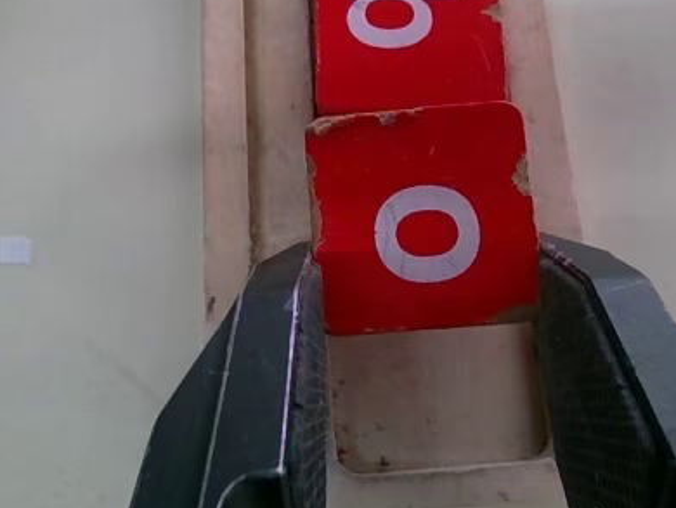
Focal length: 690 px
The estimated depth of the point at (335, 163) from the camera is 9.7 centimeters.
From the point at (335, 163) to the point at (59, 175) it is 4.8 centimeters.
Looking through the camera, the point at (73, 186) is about 11.2 centimeters away.
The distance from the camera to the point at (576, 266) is 8.5 centimeters.
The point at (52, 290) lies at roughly 11.0 centimeters from the camera.
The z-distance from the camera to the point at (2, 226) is 11.2 centimeters.
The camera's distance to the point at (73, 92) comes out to 11.5 centimeters.
